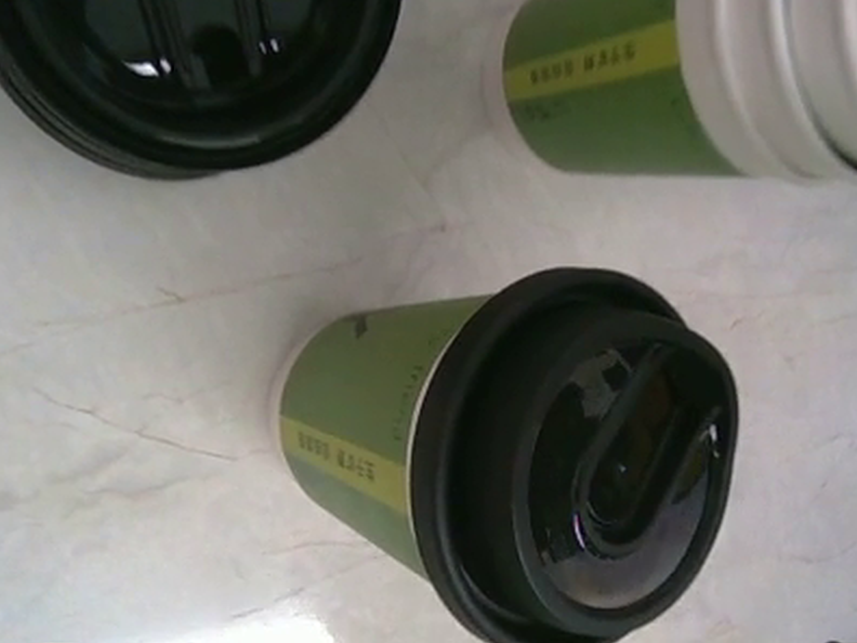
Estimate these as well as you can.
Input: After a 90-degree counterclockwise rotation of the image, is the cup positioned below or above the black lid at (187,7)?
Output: Above
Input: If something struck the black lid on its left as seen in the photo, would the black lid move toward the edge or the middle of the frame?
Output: The middle
